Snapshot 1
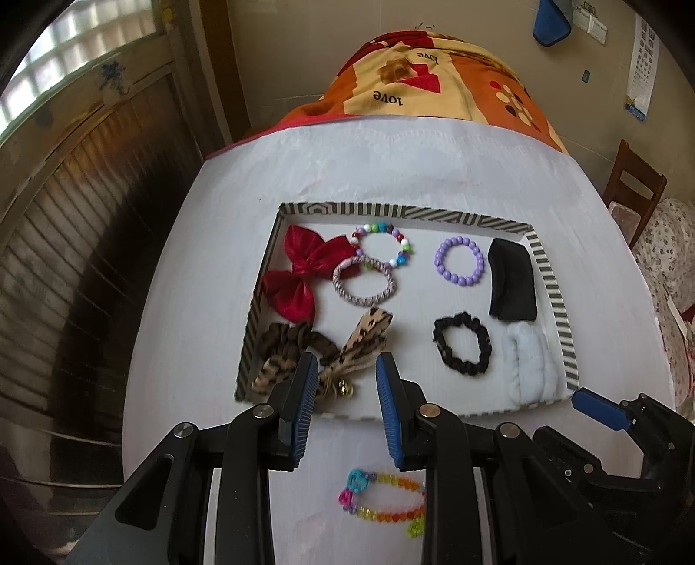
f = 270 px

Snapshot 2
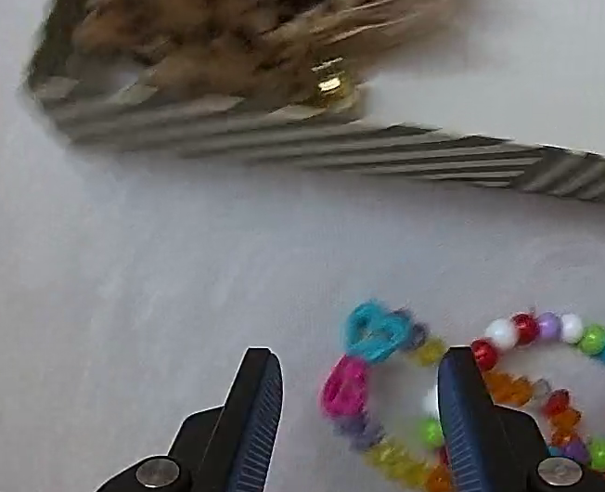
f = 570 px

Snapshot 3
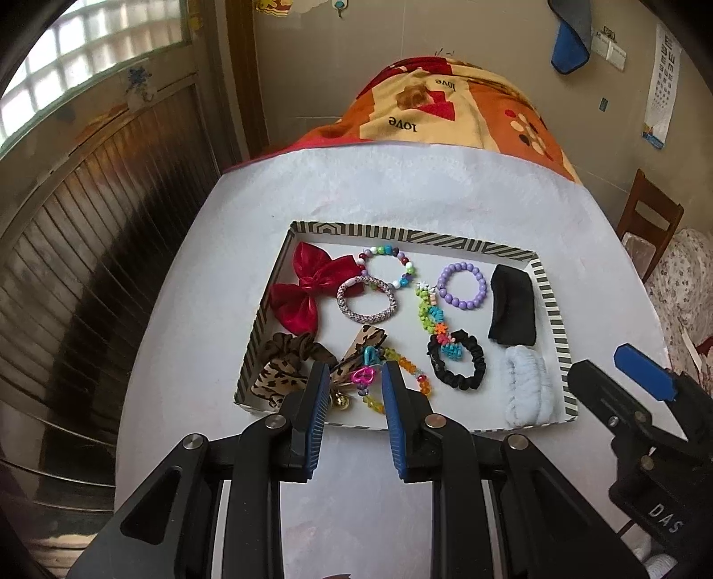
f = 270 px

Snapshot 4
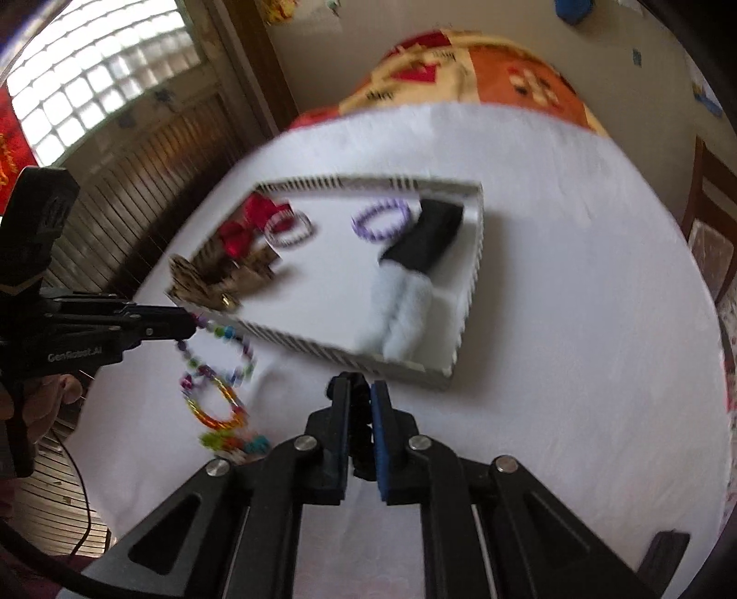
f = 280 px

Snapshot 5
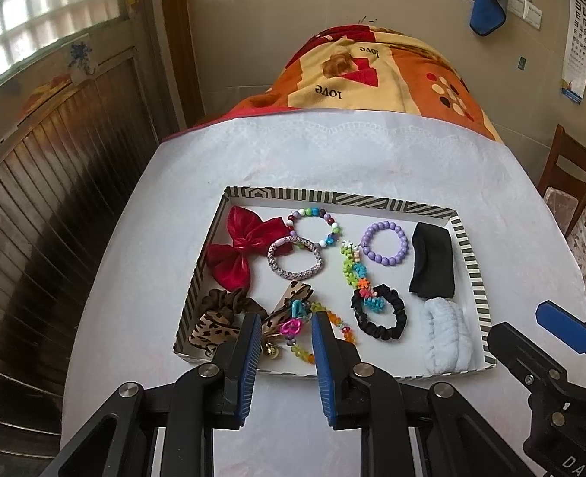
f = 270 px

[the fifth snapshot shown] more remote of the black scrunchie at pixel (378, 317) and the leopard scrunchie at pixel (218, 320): The black scrunchie
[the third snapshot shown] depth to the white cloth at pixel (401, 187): 385 mm
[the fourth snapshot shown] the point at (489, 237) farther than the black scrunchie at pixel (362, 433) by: 156 mm
